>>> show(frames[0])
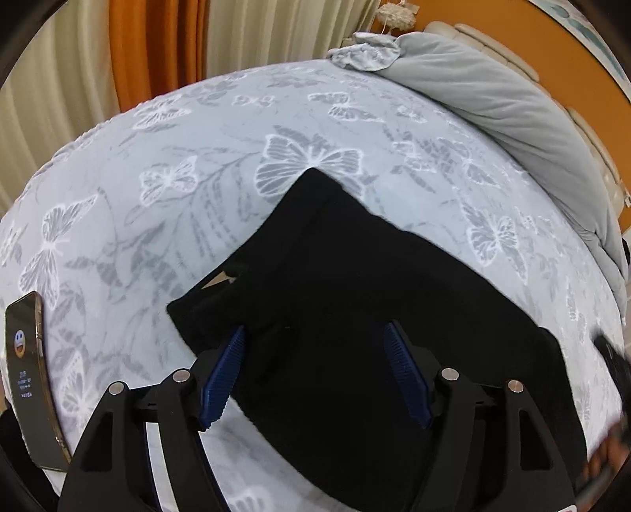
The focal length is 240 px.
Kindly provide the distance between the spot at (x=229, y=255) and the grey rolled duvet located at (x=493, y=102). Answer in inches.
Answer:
around 29.6 inches
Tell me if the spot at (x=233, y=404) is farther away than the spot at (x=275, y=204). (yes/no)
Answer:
no
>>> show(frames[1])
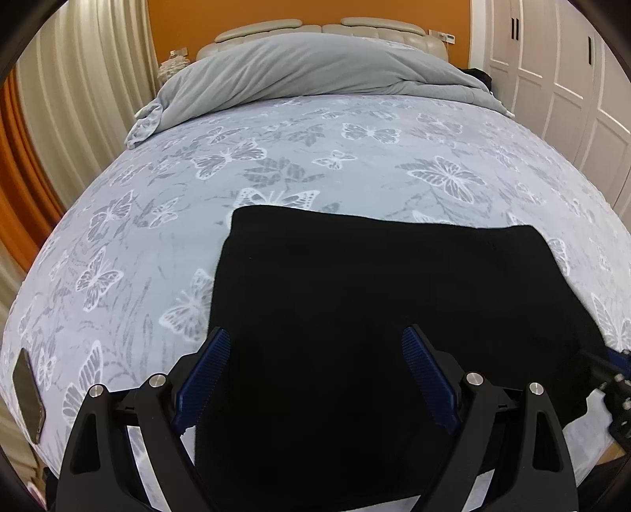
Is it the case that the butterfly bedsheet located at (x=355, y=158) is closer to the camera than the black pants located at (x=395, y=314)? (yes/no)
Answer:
no
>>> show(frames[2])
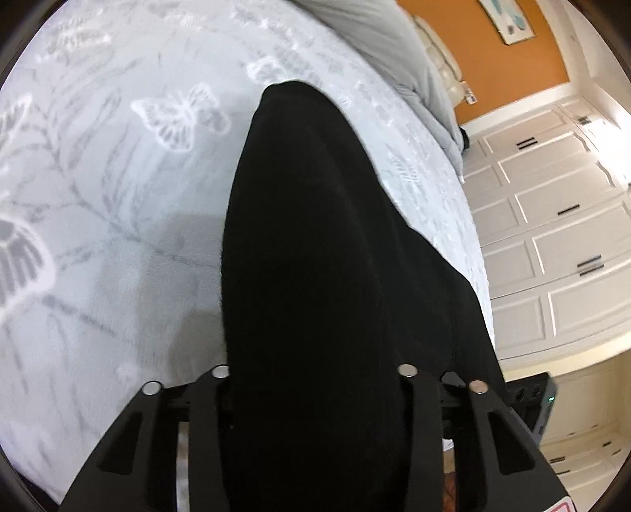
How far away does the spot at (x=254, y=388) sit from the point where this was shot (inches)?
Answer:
around 2.5 inches
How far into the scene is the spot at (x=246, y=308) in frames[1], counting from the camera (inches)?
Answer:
around 5.8 inches
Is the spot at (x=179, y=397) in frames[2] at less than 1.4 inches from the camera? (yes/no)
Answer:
no
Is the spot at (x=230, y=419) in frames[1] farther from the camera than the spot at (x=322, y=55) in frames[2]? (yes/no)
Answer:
no
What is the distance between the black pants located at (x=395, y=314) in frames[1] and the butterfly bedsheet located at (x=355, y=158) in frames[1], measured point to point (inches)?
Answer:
around 11.7 inches
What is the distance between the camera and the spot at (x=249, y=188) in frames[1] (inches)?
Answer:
around 12.9 inches
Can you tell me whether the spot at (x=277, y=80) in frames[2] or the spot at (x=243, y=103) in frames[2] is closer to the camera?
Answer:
the spot at (x=243, y=103) in frames[2]
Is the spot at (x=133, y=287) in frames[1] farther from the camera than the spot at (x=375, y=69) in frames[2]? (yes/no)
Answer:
no
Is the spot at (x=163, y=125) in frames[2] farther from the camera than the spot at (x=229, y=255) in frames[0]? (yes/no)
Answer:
no
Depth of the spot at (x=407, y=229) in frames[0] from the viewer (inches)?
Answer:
around 9.1 inches
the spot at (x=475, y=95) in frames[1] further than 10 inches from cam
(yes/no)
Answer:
yes
